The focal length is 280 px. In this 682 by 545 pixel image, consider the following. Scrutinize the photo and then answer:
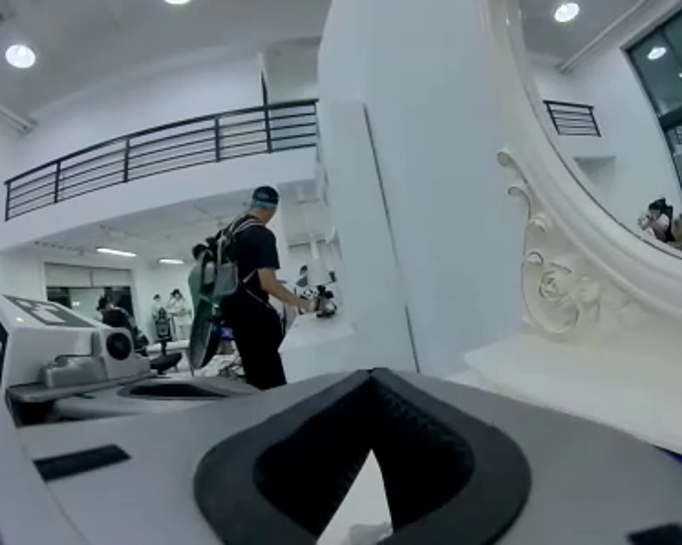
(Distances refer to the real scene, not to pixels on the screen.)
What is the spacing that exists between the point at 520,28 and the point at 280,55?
4816mm

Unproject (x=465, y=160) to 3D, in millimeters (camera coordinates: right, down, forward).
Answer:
(261, -235, 513)

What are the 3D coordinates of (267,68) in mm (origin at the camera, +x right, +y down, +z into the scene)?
(-1261, -3216, 3698)

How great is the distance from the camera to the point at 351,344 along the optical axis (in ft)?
4.195

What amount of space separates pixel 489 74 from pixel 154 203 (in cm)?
430.3

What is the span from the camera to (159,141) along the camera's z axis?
3.531m

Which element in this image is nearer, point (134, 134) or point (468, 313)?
point (468, 313)

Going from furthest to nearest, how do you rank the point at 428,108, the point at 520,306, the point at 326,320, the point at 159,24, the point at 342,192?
the point at 159,24, the point at 326,320, the point at 342,192, the point at 428,108, the point at 520,306

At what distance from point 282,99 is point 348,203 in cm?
349.0

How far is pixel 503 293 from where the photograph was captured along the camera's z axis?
19.14 inches

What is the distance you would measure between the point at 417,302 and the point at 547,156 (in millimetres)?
839

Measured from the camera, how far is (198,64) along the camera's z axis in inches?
141.88

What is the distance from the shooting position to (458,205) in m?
0.597

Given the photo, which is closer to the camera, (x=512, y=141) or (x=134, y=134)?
(x=512, y=141)

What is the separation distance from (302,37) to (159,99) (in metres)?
2.539

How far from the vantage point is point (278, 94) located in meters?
3.728

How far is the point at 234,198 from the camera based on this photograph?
3.677m

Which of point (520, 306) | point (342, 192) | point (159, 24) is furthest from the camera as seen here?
point (159, 24)

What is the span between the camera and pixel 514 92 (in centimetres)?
31.9

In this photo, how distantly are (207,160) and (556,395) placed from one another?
4.357m

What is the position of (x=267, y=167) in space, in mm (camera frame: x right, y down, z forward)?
(-1013, -1398, 3536)

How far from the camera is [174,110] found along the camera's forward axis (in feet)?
11.721

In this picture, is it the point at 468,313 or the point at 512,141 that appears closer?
the point at 512,141
